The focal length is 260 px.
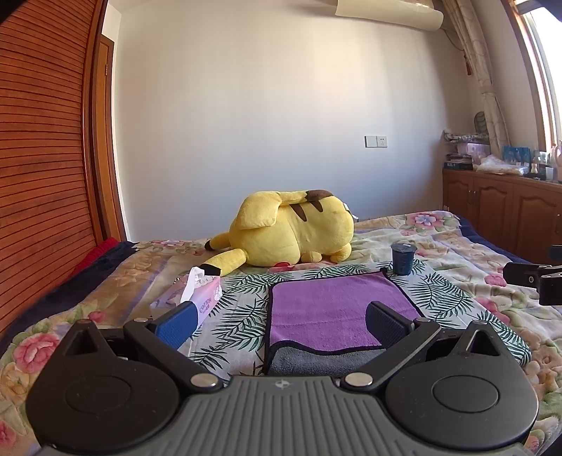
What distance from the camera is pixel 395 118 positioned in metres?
1.642

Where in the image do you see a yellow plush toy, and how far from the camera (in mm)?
(292,228), 782 mm

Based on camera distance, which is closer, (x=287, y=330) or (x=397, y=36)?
(x=287, y=330)

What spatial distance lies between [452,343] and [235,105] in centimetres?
185.8

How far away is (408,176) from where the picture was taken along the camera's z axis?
1.766 meters

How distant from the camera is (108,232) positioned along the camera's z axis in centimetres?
83.8

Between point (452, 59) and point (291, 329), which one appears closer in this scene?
point (291, 329)

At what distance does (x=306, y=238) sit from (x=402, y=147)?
141.0 cm

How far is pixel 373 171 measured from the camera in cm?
175.6

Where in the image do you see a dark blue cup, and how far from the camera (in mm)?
[403,259], 595 mm

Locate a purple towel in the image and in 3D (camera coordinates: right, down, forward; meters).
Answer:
(334, 309), at (0.097, 0.127, 0.488)

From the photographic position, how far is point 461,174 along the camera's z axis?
4.949 feet

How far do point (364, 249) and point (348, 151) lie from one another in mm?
1100

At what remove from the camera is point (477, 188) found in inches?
53.57

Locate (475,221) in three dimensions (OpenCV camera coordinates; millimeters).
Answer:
(1309, -150, 1434)

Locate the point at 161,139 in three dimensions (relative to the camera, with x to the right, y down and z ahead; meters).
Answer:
(-0.884, -0.754, 1.635)

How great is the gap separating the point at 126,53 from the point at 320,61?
1.556 meters

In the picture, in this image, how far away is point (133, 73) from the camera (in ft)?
4.770

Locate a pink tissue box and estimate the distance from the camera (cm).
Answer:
[197, 295], 47.6 cm

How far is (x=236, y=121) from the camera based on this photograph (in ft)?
5.358

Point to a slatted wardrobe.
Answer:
[42,175]

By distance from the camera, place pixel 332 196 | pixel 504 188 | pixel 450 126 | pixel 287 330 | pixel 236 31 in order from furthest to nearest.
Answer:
pixel 450 126 > pixel 236 31 > pixel 504 188 > pixel 332 196 > pixel 287 330
